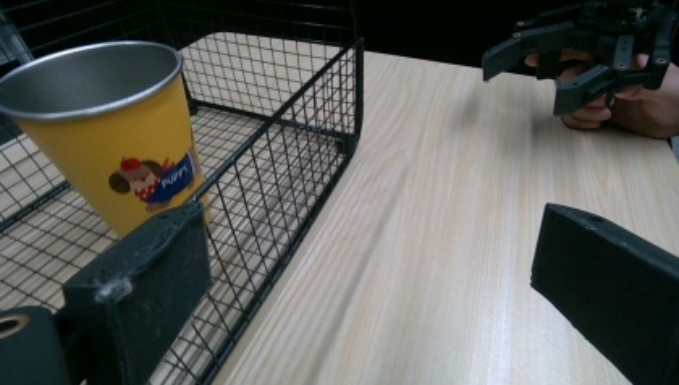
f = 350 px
Question: which of the surface at (371, 128) and the cup at (118, 151) does the camera see from farther away
Answer: surface at (371, 128)

Question: which of the surface at (411, 71) and the surface at (328, 227) does the camera see from farther away
Answer: surface at (411, 71)

Question: which of the surface at (539, 308) and the surface at (204, 126) does the camera see from farther away
Answer: surface at (204, 126)

